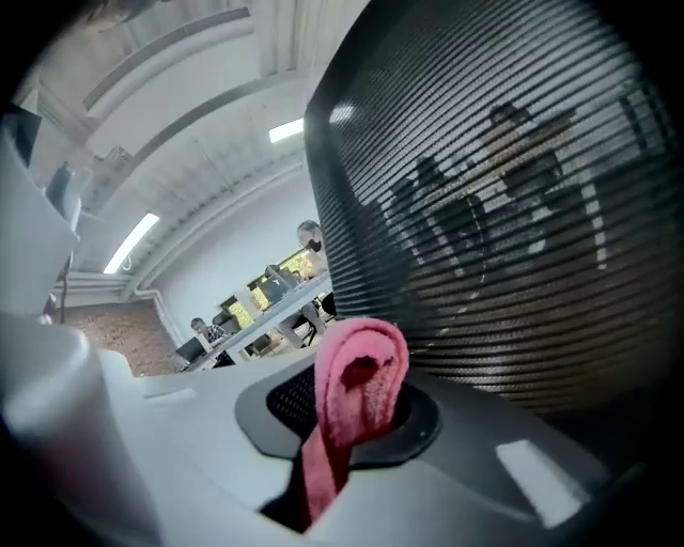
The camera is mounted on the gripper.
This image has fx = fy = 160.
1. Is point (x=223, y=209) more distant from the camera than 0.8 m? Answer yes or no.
Yes
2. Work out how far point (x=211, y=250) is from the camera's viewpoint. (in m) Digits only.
2.53
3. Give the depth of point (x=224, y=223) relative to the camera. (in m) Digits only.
2.59
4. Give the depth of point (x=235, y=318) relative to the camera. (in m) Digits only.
2.27
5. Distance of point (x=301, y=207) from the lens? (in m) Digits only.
2.98
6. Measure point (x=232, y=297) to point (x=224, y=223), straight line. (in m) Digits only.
1.41
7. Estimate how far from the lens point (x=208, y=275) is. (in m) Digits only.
2.53
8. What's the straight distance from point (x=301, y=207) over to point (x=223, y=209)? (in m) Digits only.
1.41
